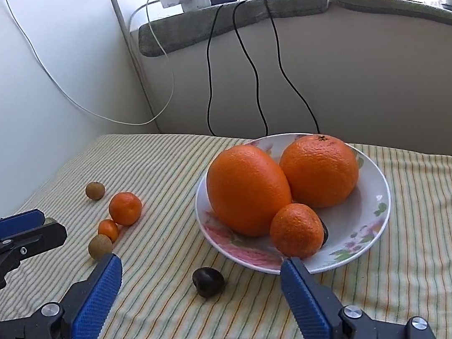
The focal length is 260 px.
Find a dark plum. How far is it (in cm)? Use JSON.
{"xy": [208, 282], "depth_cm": 18.3}
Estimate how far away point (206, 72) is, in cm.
47.2
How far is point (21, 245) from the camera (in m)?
0.141
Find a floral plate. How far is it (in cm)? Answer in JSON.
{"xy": [370, 220], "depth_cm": 16.8}
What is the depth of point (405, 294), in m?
0.133
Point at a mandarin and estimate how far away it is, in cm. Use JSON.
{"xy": [296, 229], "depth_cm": 15.4}
